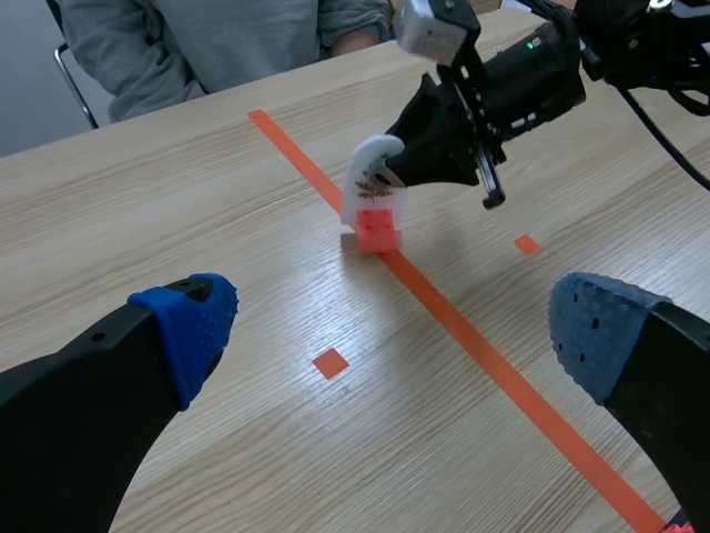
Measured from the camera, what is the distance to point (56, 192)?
16.30 inches

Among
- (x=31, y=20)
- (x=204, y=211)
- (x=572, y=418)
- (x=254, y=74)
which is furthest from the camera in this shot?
(x=31, y=20)

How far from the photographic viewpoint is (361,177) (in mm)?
342

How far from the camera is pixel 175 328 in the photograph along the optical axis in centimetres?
9.0

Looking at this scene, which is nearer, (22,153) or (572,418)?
(572,418)

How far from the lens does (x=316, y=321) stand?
0.34 m

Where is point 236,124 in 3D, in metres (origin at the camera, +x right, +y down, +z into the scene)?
(-0.135, -0.166, 0.483)

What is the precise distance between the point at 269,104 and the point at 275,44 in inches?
7.06

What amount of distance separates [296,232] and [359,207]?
2.58 inches

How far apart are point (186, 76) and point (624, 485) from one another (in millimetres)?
677

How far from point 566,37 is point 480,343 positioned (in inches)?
8.43

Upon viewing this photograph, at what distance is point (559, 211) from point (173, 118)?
16.65 inches

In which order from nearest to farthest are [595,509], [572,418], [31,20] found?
[595,509]
[572,418]
[31,20]

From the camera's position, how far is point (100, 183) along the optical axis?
42.2 centimetres

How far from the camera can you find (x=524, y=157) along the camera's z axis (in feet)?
1.53

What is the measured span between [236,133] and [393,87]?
20.2cm

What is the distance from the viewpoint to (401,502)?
0.873 ft

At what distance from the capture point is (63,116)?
83.5 cm

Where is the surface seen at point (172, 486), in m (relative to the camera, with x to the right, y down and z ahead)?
(-0.115, 0.131, 0.267)

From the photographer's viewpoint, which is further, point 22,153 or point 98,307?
point 22,153

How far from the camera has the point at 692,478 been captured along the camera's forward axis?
0.08m

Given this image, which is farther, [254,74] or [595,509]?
[254,74]

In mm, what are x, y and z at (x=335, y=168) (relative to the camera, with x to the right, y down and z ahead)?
(-24, -108, 446)
